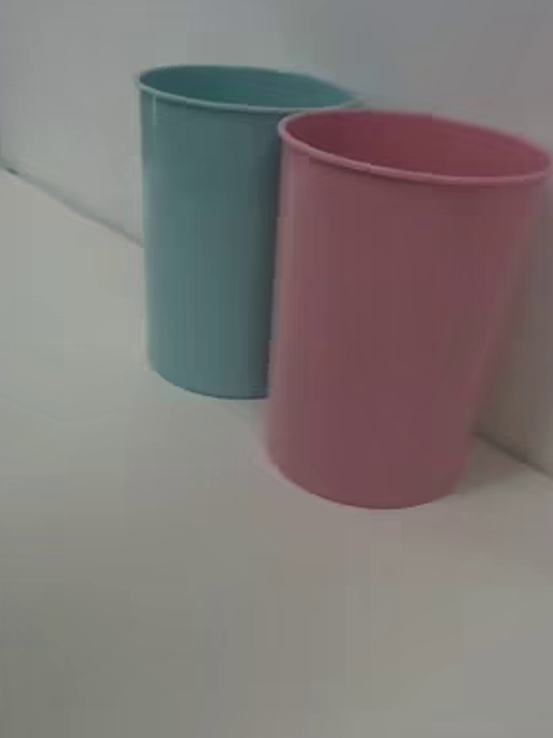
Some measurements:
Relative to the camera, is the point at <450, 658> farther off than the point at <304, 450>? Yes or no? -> no
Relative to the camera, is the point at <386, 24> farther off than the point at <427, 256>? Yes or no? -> yes
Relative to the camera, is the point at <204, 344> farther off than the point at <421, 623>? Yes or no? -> yes
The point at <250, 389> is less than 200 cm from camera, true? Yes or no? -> yes
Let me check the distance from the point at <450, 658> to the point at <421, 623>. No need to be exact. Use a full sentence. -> The estimated distance from the point at <421, 623> to the point at <450, 658> is 3 cm.
